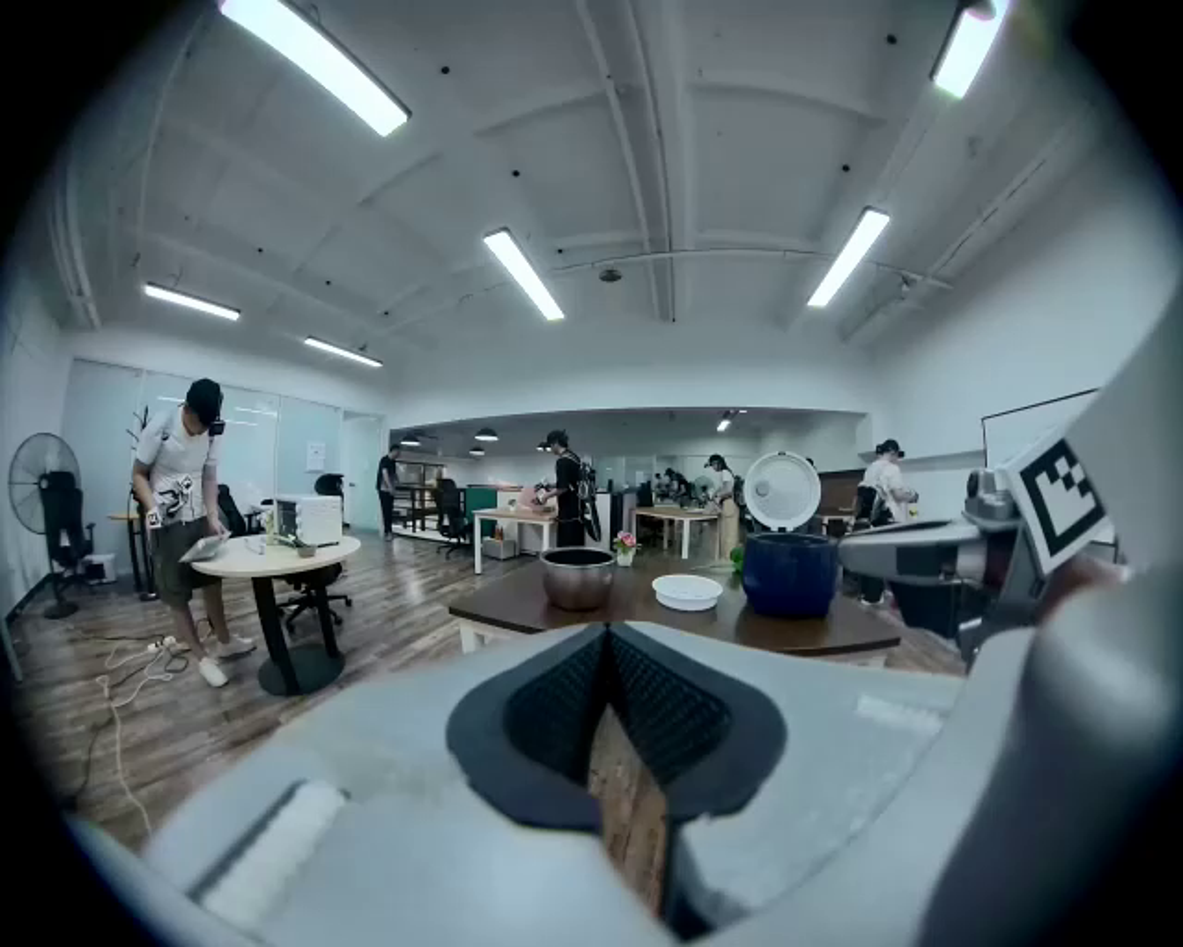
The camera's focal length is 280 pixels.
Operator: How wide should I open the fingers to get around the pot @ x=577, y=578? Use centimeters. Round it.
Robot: 19cm.
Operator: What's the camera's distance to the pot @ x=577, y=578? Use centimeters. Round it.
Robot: 70cm.
